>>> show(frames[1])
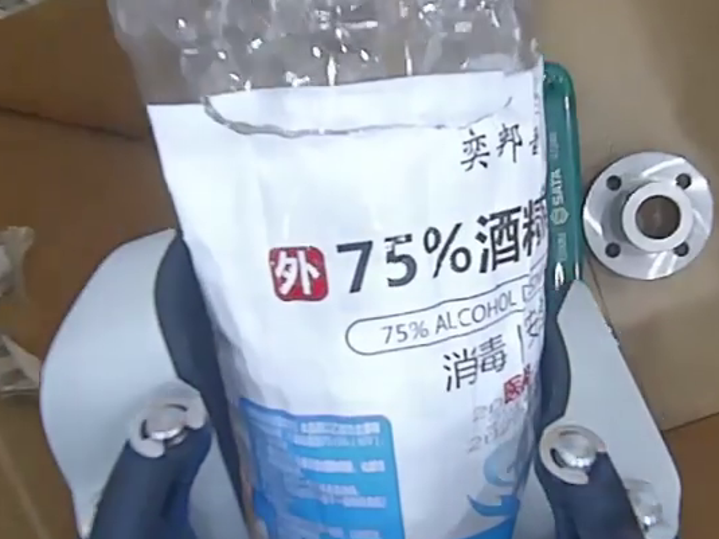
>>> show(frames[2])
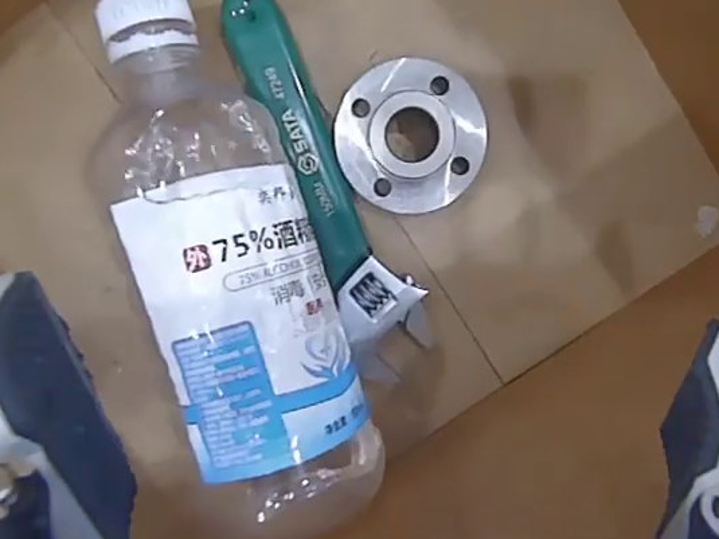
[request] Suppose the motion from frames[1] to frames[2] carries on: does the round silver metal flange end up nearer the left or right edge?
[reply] left
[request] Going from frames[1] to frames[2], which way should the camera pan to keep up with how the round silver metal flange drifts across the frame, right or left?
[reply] left
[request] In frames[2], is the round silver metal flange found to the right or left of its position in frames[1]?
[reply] left
